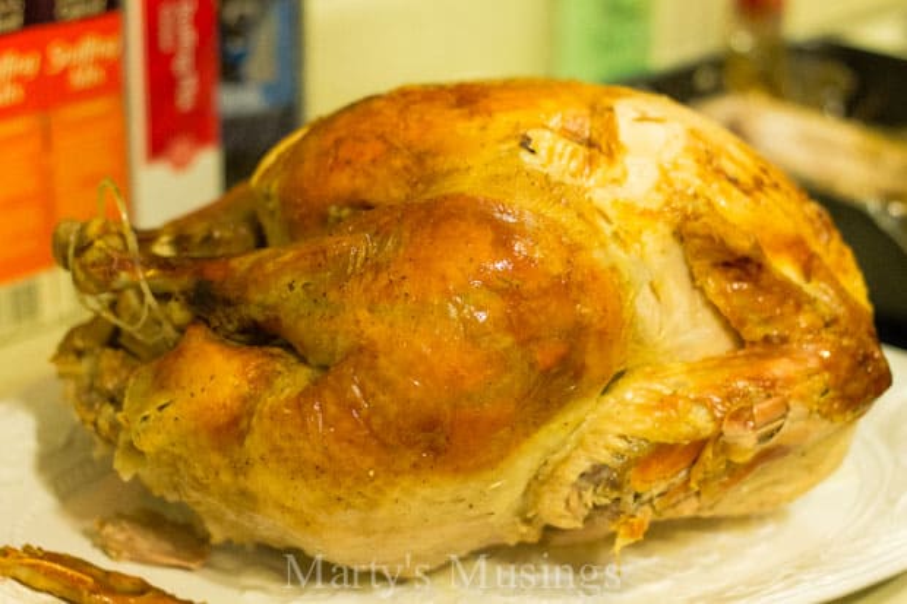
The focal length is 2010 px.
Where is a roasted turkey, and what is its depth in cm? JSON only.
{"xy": [476, 332], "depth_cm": 82.8}
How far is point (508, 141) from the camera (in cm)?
88.2
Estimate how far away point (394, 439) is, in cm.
82.8
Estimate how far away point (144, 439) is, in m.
0.85
